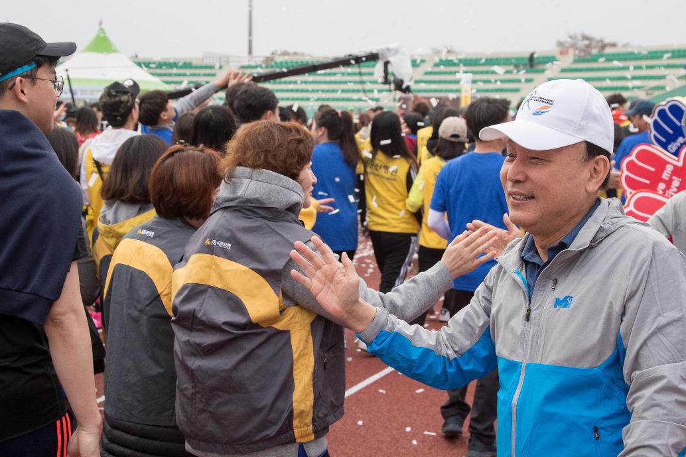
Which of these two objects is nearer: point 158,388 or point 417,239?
point 158,388

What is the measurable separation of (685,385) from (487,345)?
613 millimetres

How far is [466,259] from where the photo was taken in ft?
8.28

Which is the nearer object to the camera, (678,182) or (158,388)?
(158,388)

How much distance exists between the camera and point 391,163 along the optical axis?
254 inches

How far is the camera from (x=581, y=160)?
1.77 metres

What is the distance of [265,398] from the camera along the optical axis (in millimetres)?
2347

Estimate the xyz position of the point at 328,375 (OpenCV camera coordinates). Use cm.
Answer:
(-5, 50, 247)

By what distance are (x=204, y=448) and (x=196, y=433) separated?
6 cm

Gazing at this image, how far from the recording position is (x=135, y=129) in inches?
225

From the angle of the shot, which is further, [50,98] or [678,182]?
[678,182]

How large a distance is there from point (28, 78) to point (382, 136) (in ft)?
14.2

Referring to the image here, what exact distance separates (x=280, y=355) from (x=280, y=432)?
0.25 meters

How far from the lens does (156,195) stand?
292cm

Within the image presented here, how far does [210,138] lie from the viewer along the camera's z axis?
428 cm

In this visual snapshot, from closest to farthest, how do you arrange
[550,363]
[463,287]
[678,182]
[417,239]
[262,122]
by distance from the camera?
[550,363]
[262,122]
[678,182]
[463,287]
[417,239]

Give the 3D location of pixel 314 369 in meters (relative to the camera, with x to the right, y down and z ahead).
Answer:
(-0.10, 0.47, 2.41)

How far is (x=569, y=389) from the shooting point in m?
1.69

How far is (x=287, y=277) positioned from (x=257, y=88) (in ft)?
9.10

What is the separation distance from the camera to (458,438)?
483 centimetres

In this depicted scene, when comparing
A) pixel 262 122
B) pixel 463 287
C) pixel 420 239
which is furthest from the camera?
pixel 420 239

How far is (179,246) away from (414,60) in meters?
44.0

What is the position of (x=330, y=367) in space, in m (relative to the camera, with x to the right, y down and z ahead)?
(-0.04, 0.48, 2.48)
